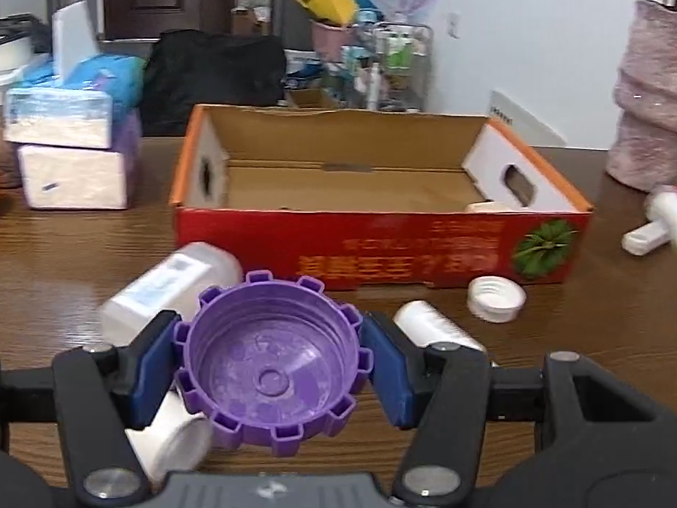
> How far away from the viewer does the box at <396, 221> sit?
A. 25.4 centimetres
B. 38.4 centimetres
B
> Determine the physical width of the purple toothed cap.
A. 4.9 centimetres
B. 2.3 centimetres
C. 10.3 centimetres
A
> Depth reading at the purple toothed cap?
A. 23.6 centimetres
B. 37.7 centimetres
C. 9.2 centimetres
D. 14.7 centimetres
D
